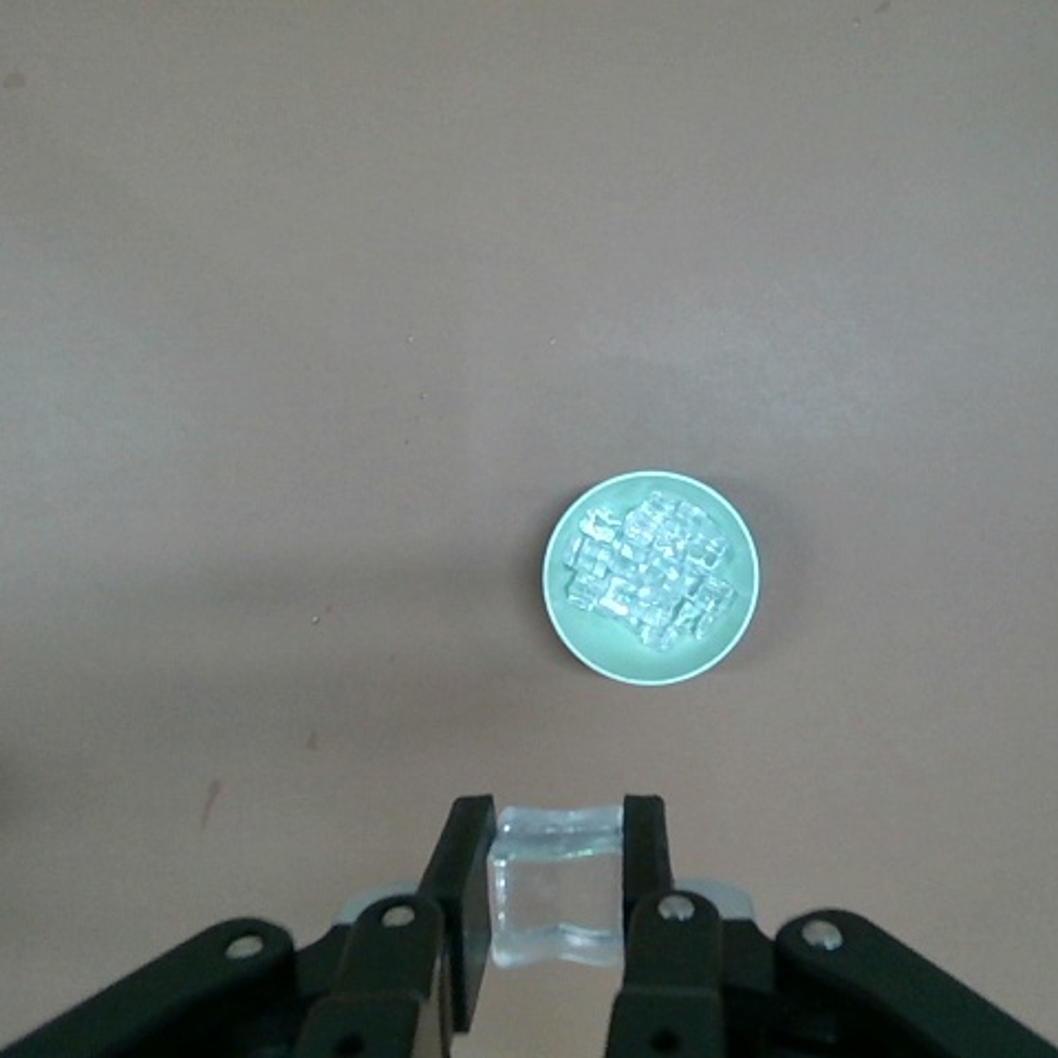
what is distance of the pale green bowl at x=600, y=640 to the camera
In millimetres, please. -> Approximately 558 millimetres.
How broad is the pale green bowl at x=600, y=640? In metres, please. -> roughly 0.136 metres
